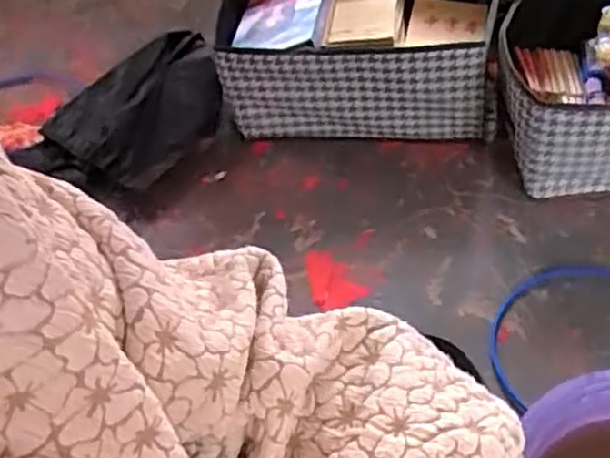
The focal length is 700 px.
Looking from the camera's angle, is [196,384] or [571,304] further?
[571,304]

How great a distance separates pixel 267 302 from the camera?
313mm

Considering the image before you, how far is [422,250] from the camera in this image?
3.277 ft

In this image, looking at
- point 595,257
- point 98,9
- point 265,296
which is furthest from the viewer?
point 98,9

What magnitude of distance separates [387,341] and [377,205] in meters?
0.755

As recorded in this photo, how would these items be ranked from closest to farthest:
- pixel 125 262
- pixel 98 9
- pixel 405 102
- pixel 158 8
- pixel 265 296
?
pixel 125 262 < pixel 265 296 < pixel 405 102 < pixel 158 8 < pixel 98 9

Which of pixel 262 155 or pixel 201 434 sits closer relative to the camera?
pixel 201 434

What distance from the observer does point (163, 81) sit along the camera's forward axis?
4.154 ft

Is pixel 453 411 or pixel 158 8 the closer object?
pixel 453 411

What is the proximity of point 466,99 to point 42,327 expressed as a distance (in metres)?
0.989

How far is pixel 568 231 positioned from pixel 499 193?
0.121 meters

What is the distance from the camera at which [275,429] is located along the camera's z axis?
11.18 inches

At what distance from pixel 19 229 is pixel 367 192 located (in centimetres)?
93.0

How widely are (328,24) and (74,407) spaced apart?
1024mm

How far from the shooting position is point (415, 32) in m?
1.218

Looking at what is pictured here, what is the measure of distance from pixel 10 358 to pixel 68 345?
0.048 feet

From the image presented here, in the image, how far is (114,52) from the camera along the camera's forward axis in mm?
1676

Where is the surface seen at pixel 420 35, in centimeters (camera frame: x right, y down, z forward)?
(20.3, -33.8, 121.5)

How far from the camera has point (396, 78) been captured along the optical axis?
41.60 inches

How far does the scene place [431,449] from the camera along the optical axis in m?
0.263

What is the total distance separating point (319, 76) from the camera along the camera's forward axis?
107.0cm

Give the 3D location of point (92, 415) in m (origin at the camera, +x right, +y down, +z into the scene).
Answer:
(-0.063, 0.056, 0.215)

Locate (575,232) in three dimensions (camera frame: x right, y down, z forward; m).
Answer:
(0.406, 0.005, 1.012)
